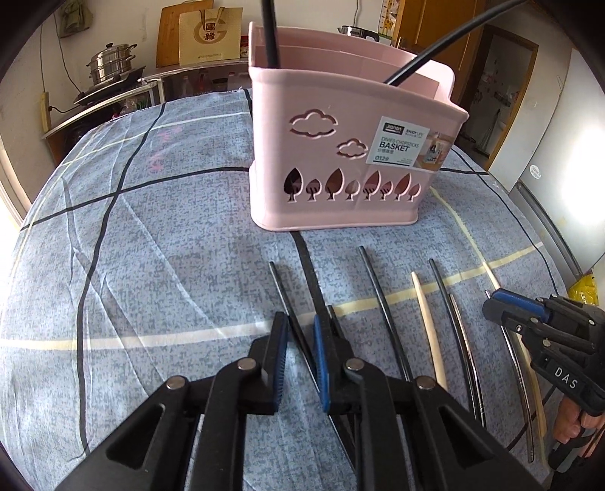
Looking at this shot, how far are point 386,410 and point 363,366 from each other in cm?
2.3

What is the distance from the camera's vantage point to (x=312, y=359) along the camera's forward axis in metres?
0.116

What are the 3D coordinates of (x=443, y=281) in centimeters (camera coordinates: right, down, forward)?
(11.1, 1.7, 15.4)

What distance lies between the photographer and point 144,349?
104 millimetres

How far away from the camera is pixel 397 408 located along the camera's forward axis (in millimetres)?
62

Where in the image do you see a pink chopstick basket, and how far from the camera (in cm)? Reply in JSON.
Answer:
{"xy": [340, 159], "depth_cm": 13.1}

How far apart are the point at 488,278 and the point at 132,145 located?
0.449 meters

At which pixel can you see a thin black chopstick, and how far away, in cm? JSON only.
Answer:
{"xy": [278, 281], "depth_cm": 14.1}

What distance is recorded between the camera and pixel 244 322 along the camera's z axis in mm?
123

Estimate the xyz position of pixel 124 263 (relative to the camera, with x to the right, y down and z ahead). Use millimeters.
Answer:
(-125, 2, 133)

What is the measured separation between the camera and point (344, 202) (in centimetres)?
16.3

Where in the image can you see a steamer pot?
[112, 62]

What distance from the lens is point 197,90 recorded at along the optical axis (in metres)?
0.980

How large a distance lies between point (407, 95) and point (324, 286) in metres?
0.126

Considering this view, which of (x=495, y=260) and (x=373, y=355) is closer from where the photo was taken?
(x=373, y=355)

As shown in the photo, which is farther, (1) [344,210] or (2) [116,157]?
(2) [116,157]

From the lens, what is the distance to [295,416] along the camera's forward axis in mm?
97

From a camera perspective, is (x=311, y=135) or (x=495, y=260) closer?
(x=311, y=135)

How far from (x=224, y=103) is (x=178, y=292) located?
0.347m

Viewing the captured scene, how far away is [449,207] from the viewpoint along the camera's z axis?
209mm
